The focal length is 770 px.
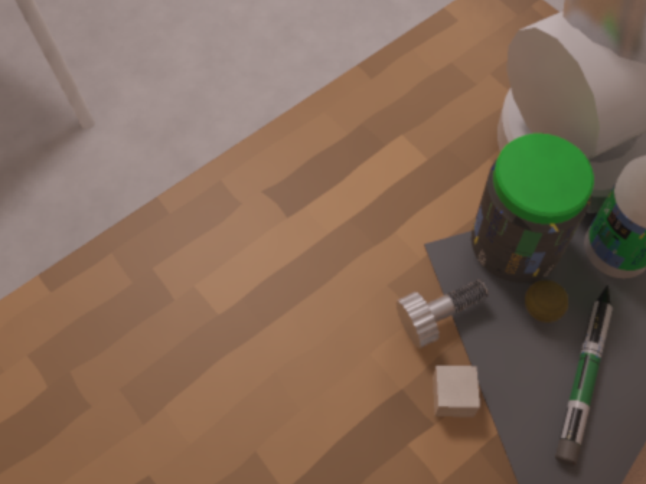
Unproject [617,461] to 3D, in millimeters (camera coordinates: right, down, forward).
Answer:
(205, 152, 545)

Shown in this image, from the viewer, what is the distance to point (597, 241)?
1.925 ft

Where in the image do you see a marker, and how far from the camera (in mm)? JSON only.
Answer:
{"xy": [584, 381], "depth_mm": 556}

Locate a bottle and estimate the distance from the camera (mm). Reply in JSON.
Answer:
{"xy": [645, 208], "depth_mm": 516}

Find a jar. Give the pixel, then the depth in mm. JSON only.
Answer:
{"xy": [531, 206], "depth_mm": 506}

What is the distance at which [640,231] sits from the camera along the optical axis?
535 mm

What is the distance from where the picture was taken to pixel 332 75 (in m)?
1.59

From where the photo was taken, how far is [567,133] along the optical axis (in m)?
0.56

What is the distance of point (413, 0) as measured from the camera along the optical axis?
167.9 cm

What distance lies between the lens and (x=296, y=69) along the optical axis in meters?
1.60

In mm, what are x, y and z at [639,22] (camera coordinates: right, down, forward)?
(207, -143, 485)

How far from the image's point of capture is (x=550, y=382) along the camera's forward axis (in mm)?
571

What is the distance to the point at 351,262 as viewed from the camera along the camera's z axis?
0.62m
